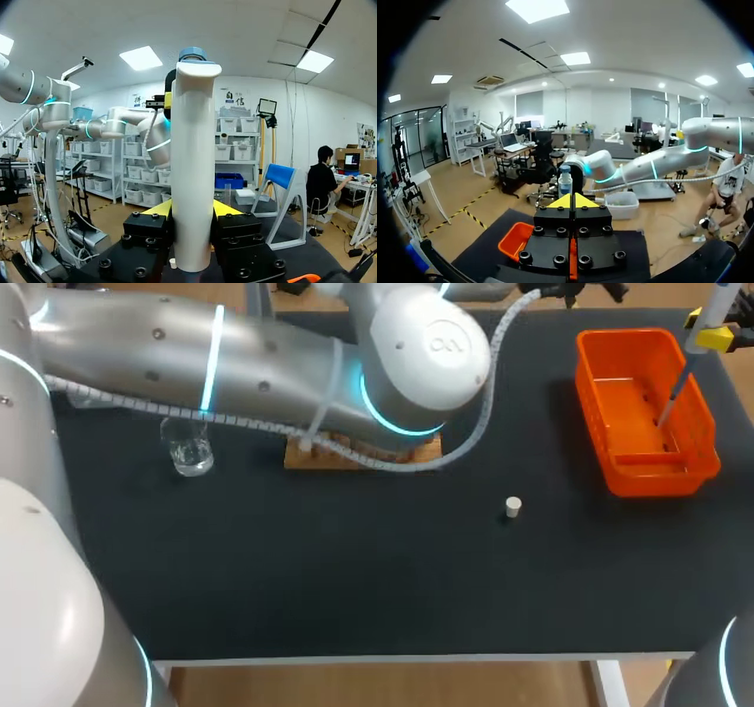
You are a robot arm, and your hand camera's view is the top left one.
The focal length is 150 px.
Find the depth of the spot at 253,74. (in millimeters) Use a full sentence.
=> Seen from the camera, the spot at 253,74 lies at a depth of 2579 millimeters.
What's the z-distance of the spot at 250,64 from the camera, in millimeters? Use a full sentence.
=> From the lens, the spot at 250,64 is about 2226 millimeters away.
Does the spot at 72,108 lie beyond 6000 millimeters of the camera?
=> nope
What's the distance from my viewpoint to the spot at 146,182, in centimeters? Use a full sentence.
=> Measured from the camera, the spot at 146,182 is 233.2 centimeters away.
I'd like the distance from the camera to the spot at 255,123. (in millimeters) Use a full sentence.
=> The distance from the camera to the spot at 255,123 is 2065 millimeters.
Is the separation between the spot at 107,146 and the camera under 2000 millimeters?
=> nope
